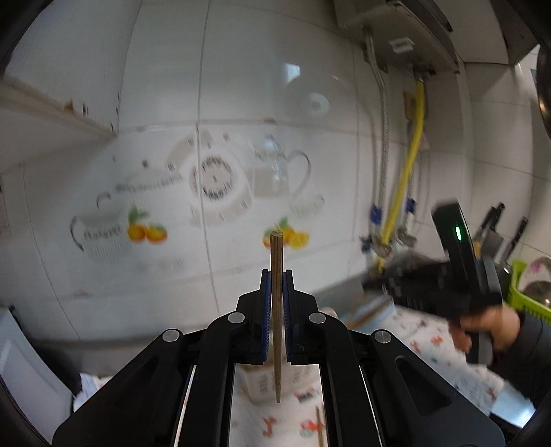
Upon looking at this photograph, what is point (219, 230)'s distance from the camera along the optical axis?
336mm

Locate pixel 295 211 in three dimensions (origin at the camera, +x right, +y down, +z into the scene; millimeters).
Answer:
(33, -20, 393)

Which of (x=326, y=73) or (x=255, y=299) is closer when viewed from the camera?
(x=255, y=299)

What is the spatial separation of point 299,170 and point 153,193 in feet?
0.81

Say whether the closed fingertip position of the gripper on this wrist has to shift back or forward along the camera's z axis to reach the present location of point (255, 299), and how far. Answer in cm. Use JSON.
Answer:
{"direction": "back", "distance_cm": 3.3}

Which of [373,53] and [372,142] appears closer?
[373,53]

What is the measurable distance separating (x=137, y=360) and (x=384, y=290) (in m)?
0.25

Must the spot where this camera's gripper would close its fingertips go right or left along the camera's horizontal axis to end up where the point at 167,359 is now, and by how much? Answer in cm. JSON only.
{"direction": "left", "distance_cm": 3.6}

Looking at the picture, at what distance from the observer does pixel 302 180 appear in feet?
1.25

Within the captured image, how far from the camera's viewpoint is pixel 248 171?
331mm

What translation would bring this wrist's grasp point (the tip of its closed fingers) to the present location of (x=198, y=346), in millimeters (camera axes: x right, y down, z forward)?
(-31, 13, -62)

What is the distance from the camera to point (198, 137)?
0.28 meters

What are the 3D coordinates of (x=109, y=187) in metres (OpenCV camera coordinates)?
(-0.244, -0.051, 0.234)

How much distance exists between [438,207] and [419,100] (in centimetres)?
40.3

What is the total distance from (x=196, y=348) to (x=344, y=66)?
1.700 ft

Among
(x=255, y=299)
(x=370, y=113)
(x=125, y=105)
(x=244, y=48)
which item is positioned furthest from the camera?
(x=370, y=113)

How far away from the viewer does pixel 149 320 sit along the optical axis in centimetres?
31.1

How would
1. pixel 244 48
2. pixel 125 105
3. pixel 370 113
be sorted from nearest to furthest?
pixel 125 105 < pixel 244 48 < pixel 370 113

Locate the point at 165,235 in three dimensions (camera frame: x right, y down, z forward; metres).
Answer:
(-0.172, 0.019, 0.295)

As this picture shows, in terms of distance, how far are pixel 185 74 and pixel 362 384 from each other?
37.0cm

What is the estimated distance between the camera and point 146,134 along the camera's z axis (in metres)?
0.24

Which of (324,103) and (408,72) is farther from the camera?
(408,72)

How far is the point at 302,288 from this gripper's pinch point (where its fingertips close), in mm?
351

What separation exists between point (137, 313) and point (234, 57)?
0.47 meters

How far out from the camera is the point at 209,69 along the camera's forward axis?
0.828 ft

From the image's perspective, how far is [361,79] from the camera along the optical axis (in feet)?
1.26

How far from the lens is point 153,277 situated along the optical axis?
30.0cm
